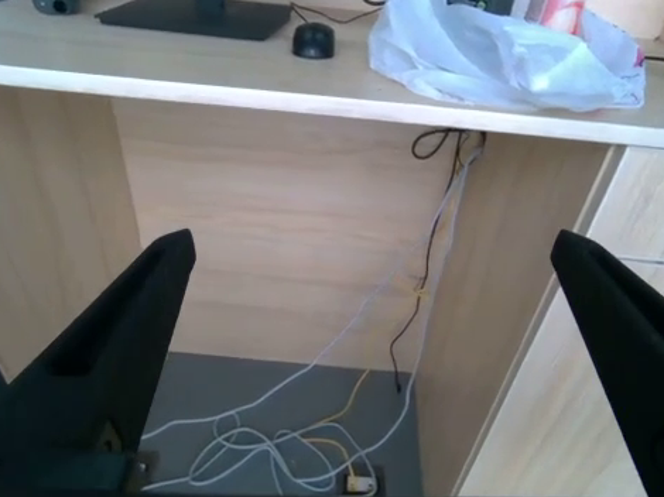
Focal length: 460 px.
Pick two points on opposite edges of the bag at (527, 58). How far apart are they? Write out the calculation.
Actual span ~ 29.4 cm
Edges: (368, 47), (642, 66)
Span in the image = sqrt((642 - 368)**2 + (66 - 47)**2) = 275 px
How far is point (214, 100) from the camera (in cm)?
43.2
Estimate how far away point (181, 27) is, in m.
0.594
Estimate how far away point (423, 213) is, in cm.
102.3
